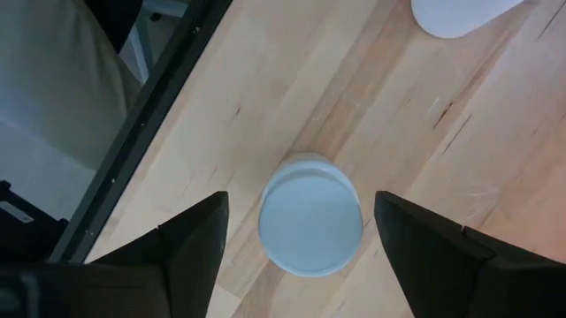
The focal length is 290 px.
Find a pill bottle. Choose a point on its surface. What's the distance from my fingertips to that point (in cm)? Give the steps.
Where the fingertips would meet: at (308, 207), depth ≈ 10.9 cm
Pill bottle: at (309, 226), depth ≈ 9.6 cm
Ahead = object depth - fingertip depth = 9.6 - 10.9 = -1.3 cm
Right of the fingertips ≈ -0.1 cm
Down from the fingertips ≈ 0.4 cm
Total distance = sqrt(ahead^2 + right^2 + down^2) = sqrt((-1.3)^2 + (-0.1)^2 + 0.4^2) = 1.4 cm
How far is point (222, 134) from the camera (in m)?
0.168
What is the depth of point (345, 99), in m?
0.162
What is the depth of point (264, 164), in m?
0.168
